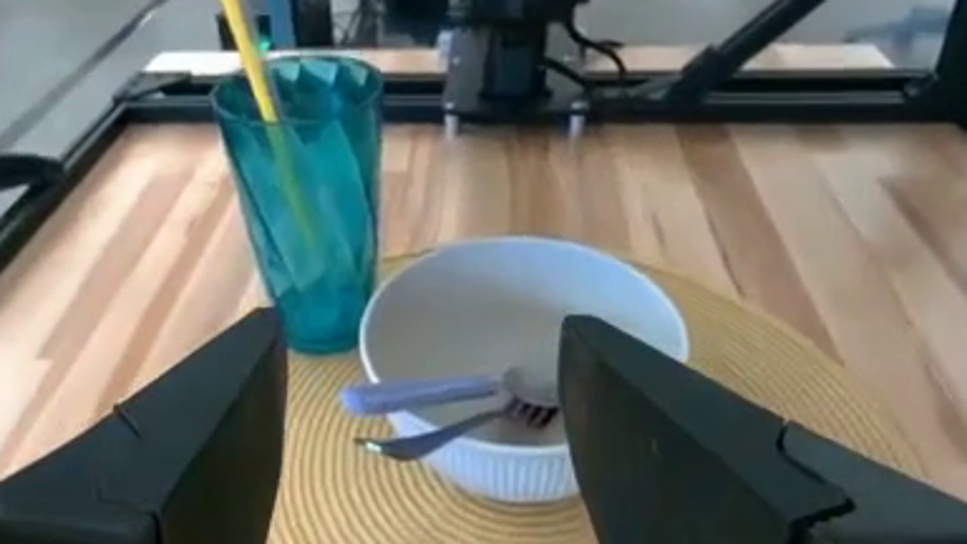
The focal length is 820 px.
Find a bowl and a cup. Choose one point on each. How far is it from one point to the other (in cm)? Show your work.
Bowl: pixel (525, 253), depth ~ 45.8 cm
Cup: pixel (305, 185), depth ~ 43.1 cm
Offset across the image ~ 12.6 cm
Depth offset = 45.8 - 43.1 = 2.7 cm
Total distance = sqrt(offset across the image**2 + depth offset**2) = sqrt(12.6**2 + 2.7**2) = 12.9 cm
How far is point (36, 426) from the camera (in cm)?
46.9
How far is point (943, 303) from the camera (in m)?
0.506
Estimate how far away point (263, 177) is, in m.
0.432
